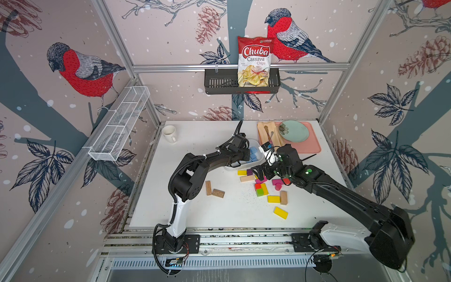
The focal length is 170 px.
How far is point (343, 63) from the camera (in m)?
0.935
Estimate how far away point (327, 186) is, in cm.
51.3
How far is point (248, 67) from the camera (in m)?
0.876
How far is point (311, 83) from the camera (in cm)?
105.0
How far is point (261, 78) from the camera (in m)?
0.873
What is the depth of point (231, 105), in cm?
117.6
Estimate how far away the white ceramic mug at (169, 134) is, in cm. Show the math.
Real size ~ 11.0 cm
Edges: (169, 125), (169, 142)
Apparent size = 142 - 125 = 17 px
Depth = focal length * real size / apparent size = 170 * 11.0 / 17 = 110.0 cm
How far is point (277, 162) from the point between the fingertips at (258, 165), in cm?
12.5
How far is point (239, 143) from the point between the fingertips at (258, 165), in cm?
13.6
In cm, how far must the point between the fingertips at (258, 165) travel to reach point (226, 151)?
17.0
